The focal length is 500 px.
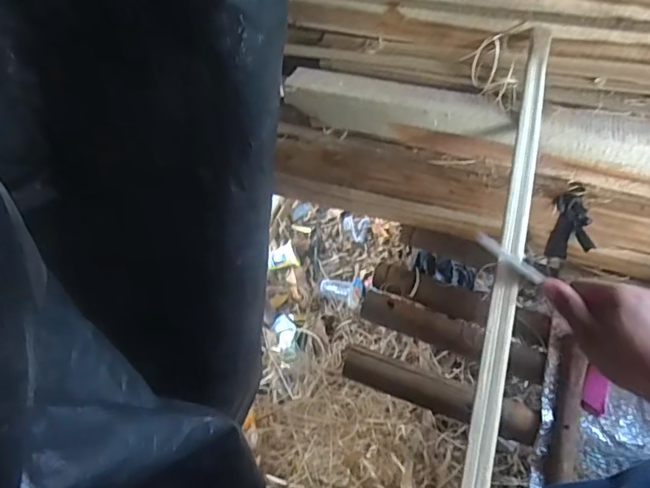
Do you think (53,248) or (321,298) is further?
(321,298)

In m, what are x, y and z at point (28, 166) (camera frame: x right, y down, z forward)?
(-0.206, -0.054, 0.345)

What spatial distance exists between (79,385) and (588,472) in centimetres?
49.8

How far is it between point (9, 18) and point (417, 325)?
52.6 cm

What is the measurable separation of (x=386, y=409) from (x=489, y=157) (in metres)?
0.56

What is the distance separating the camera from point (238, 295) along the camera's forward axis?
17.79 inches

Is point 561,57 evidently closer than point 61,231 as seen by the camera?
No

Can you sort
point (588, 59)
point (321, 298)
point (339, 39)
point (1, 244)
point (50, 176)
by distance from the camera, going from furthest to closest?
point (321, 298) > point (339, 39) > point (588, 59) > point (50, 176) > point (1, 244)

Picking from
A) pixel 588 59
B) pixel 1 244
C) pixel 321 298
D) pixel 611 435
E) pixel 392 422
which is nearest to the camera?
pixel 1 244

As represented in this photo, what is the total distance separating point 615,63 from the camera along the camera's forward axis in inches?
23.45

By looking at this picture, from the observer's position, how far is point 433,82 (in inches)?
24.35

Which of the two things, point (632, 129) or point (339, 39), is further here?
point (339, 39)

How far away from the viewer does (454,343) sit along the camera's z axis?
2.066 feet

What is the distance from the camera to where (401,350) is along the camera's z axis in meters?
1.10

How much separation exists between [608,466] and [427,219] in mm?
348

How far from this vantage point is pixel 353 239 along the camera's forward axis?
4.312ft

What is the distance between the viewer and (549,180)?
1.995 feet

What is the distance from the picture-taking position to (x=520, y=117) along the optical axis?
549 mm

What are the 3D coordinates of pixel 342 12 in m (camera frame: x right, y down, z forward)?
(0.024, -0.322, 0.689)

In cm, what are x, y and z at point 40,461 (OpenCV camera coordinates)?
(-15.9, 12.2, 27.8)

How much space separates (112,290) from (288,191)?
0.38 meters

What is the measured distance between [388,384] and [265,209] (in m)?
0.29

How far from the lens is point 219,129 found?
1.209 ft
